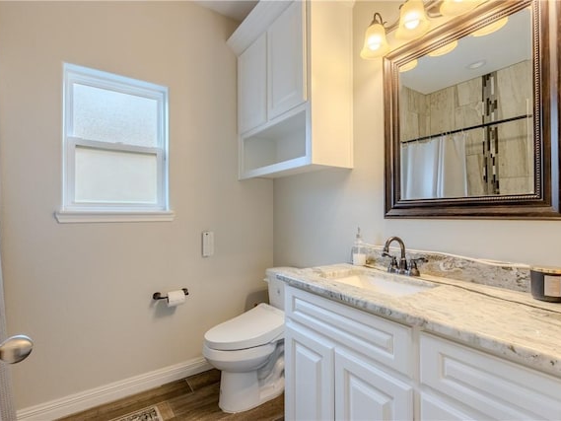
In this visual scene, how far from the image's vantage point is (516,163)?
1.12 metres

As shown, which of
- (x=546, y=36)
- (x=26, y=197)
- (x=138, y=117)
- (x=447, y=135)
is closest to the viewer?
(x=546, y=36)

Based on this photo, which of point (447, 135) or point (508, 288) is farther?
point (447, 135)

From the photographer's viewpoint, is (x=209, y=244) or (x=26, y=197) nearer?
(x=26, y=197)

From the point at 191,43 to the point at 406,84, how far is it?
153 cm

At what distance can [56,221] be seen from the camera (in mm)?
1737

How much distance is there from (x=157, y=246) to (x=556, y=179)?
207 cm

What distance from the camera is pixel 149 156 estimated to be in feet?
6.93

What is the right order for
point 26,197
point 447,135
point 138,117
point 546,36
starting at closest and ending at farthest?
point 546,36, point 447,135, point 26,197, point 138,117

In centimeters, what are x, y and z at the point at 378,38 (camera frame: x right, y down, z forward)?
(49, -85, 148)

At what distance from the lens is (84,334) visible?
1.82m

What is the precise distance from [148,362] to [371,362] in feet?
5.25

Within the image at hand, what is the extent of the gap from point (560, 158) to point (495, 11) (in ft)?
2.13

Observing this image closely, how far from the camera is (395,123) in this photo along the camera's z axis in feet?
5.04

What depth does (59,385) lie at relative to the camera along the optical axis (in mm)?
1743

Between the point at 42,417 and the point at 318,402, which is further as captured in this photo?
the point at 42,417

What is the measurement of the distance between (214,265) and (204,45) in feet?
5.30

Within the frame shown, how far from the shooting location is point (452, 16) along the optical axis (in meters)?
1.28

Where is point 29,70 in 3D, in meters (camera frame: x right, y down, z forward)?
(-1.36, -0.76, 1.67)

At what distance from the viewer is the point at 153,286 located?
201 cm

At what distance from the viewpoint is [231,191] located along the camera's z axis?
7.64ft

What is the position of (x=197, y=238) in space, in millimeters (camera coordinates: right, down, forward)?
(-592, 198, 2178)

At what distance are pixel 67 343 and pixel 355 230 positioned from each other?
1793 mm
